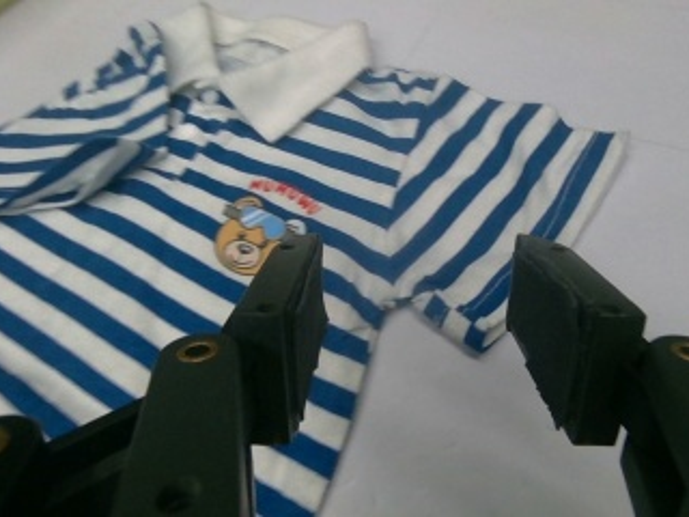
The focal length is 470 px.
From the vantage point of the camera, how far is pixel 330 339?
0.17 meters

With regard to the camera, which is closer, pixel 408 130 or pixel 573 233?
pixel 573 233

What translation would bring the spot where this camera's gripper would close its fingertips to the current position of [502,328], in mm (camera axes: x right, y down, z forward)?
(38, 18, 49)

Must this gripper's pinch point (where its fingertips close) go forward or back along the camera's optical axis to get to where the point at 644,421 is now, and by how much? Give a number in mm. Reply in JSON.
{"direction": "back", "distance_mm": 46}

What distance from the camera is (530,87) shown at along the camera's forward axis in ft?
0.73

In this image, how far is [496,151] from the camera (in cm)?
20.4

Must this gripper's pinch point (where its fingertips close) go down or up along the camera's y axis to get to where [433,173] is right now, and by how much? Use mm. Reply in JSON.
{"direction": "up", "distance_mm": 44}

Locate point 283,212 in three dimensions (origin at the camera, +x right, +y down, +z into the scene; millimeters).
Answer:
(-26, -20, 207)

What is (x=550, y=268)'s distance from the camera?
0.09 metres

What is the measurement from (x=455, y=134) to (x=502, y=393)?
12.0cm

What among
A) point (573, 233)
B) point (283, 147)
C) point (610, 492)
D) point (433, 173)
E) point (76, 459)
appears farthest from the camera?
point (283, 147)

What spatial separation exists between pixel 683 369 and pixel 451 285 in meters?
0.11

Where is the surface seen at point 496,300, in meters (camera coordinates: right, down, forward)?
(0.054, 0.015, 0.163)

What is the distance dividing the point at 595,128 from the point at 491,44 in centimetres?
7.8

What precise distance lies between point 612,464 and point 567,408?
0.262ft

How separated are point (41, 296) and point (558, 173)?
0.22 metres

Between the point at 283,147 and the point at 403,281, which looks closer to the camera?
the point at 403,281

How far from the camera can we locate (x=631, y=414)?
0.225ft

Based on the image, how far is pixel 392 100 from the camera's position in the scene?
0.23 meters

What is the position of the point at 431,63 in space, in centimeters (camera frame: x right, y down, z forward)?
(4.6, -10.3, 24.4)

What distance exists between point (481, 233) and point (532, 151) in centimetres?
5.0

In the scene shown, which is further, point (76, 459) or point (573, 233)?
point (573, 233)

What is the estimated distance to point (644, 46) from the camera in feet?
0.74

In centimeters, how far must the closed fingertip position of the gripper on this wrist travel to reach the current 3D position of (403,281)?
6.5

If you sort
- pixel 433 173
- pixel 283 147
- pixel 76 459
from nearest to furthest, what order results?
pixel 76 459 → pixel 433 173 → pixel 283 147

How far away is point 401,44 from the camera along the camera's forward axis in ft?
0.84

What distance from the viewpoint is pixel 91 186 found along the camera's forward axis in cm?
22.4
